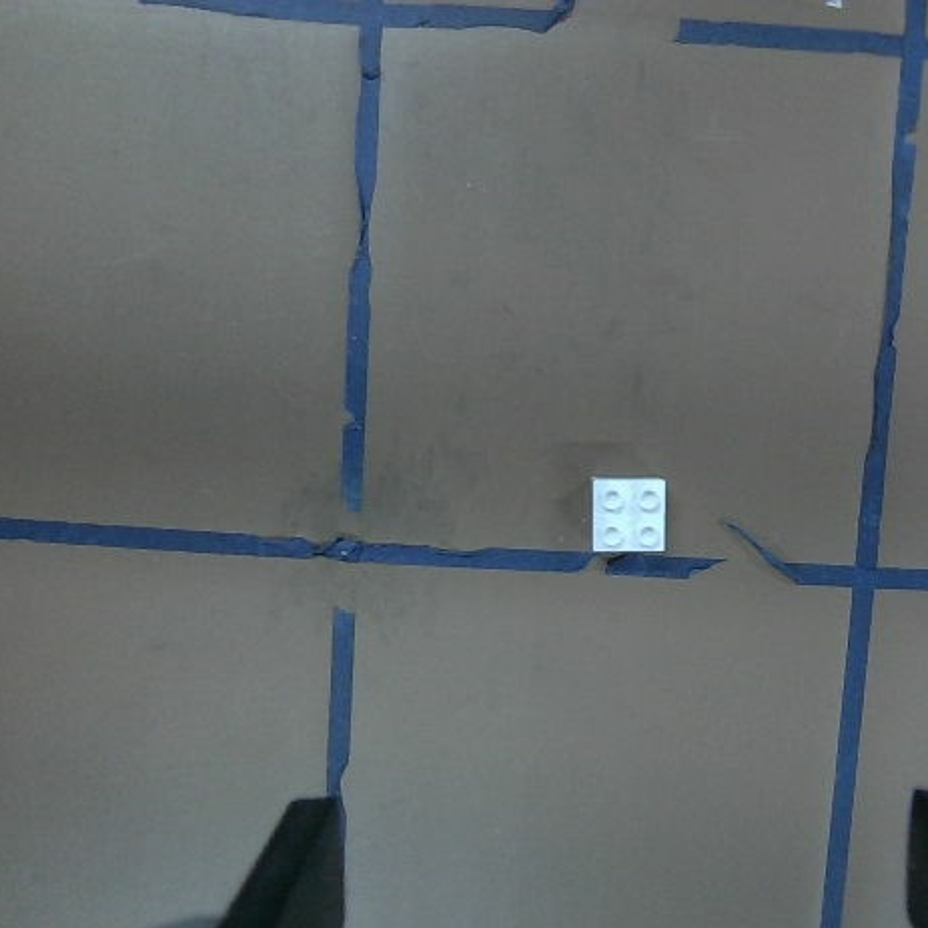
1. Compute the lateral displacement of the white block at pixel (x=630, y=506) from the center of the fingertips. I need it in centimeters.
right by 2.0 centimeters
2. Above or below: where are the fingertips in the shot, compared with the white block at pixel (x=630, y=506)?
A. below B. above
A. below
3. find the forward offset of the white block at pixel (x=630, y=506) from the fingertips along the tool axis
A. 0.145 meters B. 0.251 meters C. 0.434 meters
B. 0.251 meters
